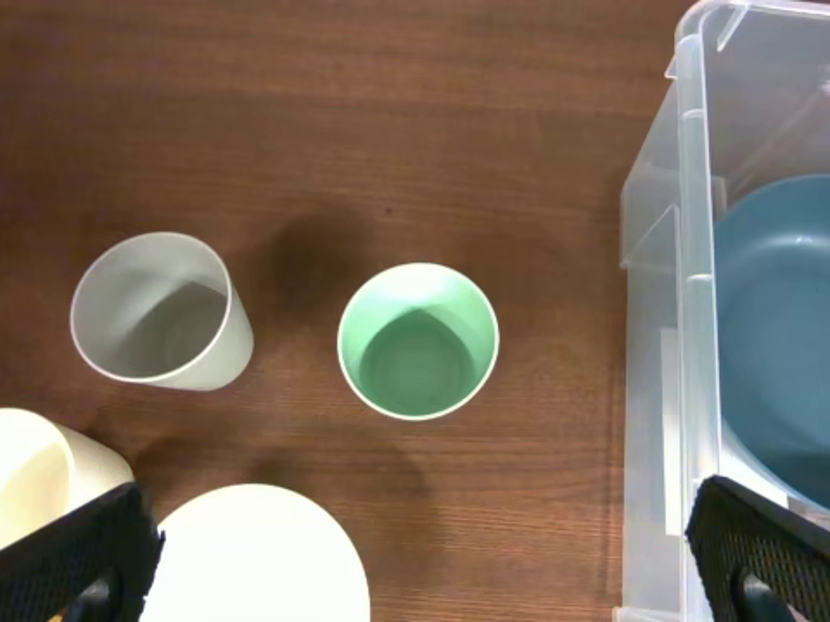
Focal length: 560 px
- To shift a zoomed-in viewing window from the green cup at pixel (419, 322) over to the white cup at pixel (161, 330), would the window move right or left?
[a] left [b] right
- a
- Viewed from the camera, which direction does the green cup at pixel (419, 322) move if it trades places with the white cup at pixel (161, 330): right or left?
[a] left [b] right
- a
